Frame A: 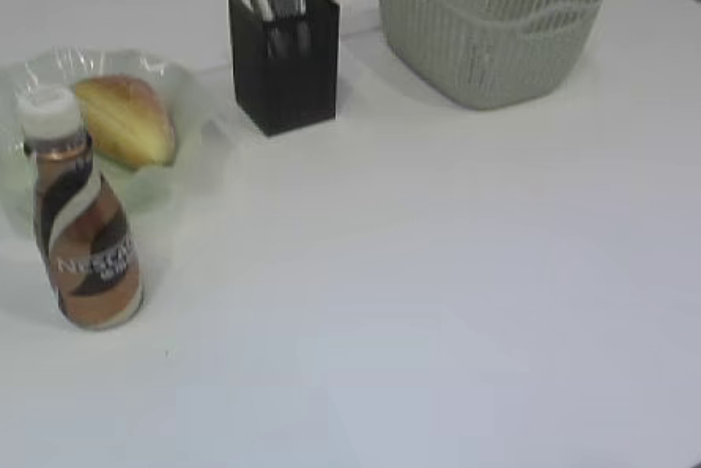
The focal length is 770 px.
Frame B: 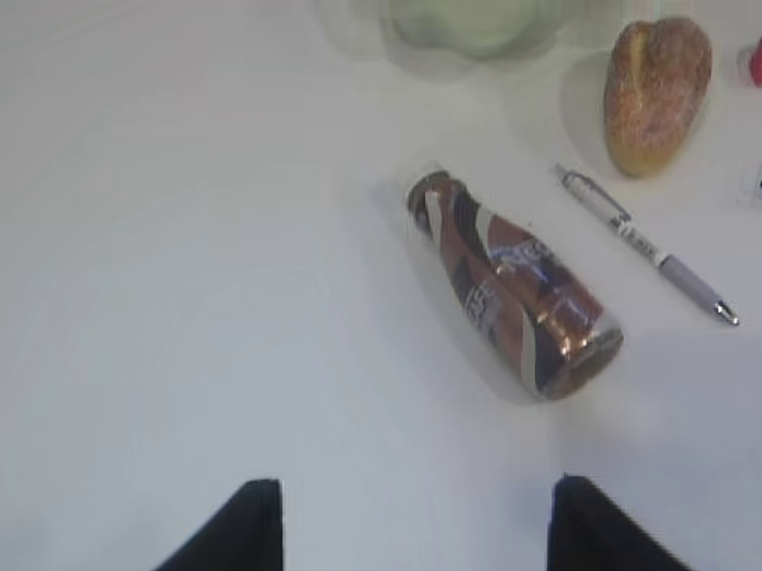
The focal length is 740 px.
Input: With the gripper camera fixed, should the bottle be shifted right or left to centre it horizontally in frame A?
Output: Right
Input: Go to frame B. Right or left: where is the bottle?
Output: Right
